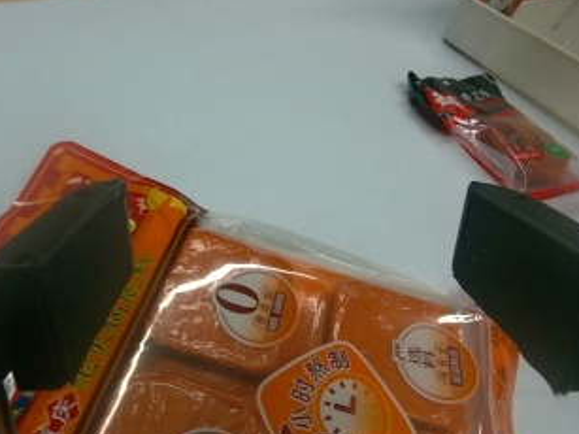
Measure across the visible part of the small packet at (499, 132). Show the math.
True size ≈ 14.5 cm
Edge pixels: (432, 78), (570, 191)
Size in the image = √((570 − 432)² + (191 − 78)²) = 178 px
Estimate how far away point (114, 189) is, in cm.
9.1
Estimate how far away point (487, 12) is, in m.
0.374
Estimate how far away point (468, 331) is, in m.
0.191
